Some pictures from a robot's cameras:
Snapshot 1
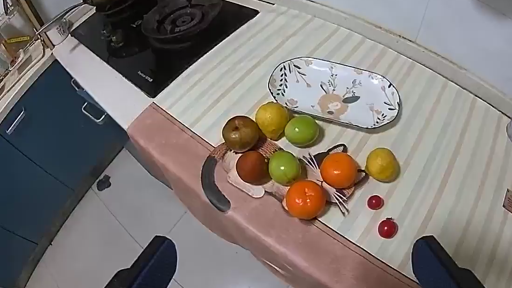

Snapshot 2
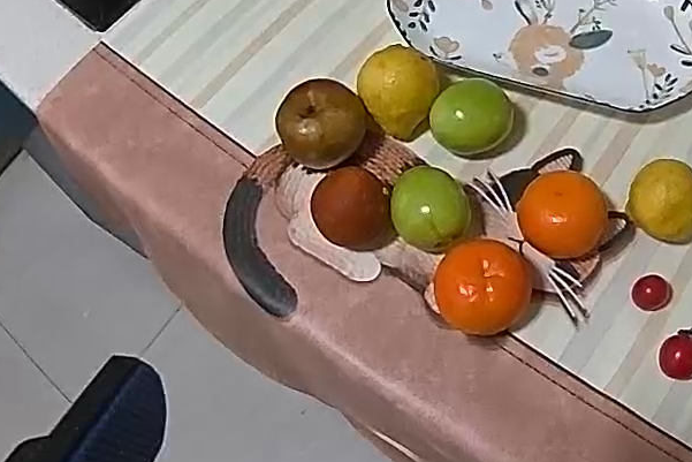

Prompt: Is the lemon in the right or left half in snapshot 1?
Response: right

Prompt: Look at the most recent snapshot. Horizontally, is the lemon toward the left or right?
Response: right

